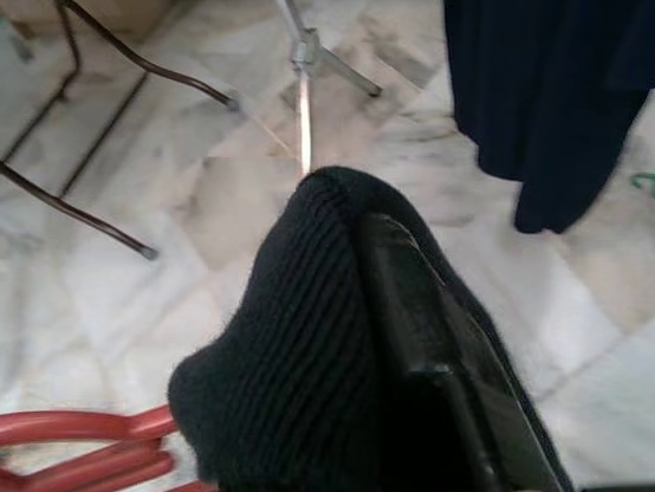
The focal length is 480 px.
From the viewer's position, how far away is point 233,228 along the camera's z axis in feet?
3.39

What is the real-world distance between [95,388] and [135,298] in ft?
0.63

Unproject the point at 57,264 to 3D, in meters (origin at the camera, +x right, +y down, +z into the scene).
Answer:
(-0.642, 0.043, 1.114)

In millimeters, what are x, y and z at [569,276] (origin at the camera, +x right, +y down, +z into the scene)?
(419, 52, 836)

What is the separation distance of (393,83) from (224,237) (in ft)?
1.83

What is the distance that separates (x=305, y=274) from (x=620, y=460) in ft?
2.62

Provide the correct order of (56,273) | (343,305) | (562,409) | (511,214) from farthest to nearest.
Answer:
(56,273) → (511,214) → (562,409) → (343,305)

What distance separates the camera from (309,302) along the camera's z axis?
0.205 feet

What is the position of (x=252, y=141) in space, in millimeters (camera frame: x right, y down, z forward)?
(-184, -257, 1165)

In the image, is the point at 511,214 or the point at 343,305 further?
the point at 511,214

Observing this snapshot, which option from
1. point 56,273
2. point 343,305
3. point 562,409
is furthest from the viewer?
point 56,273

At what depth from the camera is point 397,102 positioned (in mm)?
1132

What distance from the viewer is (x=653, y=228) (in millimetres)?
850

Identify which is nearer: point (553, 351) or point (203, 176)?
point (553, 351)

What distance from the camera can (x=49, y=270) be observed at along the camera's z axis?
1109mm

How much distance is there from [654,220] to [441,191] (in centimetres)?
37.2

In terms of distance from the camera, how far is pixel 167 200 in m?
1.13

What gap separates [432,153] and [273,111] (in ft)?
1.40

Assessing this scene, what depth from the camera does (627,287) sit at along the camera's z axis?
0.81 m

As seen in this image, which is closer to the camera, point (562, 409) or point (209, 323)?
point (562, 409)

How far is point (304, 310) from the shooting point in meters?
0.06

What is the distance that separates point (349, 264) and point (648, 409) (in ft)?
2.70

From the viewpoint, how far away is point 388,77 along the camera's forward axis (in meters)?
1.19
